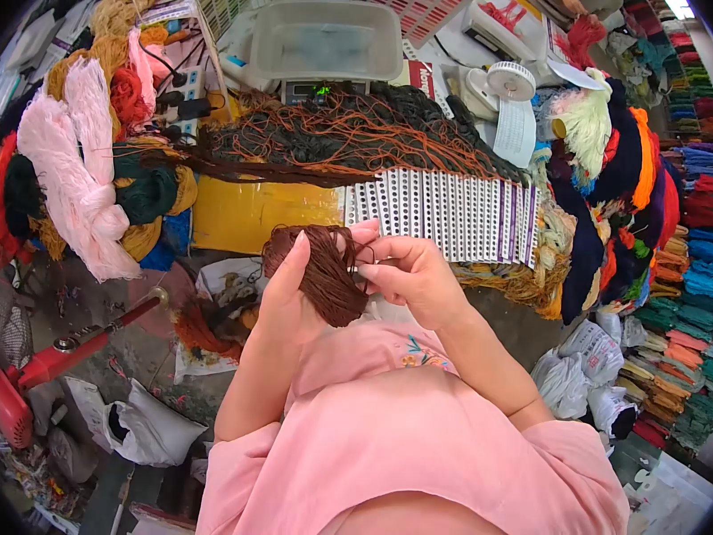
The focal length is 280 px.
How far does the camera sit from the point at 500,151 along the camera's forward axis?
2.035ft

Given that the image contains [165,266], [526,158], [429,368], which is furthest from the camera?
[526,158]

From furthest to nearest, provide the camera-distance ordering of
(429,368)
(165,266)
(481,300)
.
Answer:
(481,300)
(165,266)
(429,368)

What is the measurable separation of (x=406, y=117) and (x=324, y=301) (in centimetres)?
47.2

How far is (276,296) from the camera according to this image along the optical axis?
8.18 inches

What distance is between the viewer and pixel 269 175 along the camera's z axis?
53.9cm

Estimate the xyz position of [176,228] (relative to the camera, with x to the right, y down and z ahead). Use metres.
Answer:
(-0.381, -0.083, 0.493)

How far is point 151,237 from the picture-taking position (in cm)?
40.7

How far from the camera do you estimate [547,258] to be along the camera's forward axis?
63.9cm

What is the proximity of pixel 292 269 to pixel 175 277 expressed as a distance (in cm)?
109.5

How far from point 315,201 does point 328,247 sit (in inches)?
14.79

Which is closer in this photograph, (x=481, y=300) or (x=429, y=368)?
(x=429, y=368)

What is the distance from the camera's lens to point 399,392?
263 millimetres

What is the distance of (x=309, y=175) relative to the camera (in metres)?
0.546

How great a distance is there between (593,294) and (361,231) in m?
0.974

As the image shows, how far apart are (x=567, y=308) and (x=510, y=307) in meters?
0.749

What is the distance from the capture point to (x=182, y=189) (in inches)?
16.68

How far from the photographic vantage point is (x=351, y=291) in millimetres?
247

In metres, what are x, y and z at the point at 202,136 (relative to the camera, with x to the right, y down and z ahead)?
(-0.324, -0.275, 0.468)

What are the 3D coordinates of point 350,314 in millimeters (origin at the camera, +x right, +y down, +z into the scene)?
(-6, 43, 255)

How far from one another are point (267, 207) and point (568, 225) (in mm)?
854

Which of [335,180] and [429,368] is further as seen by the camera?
[335,180]
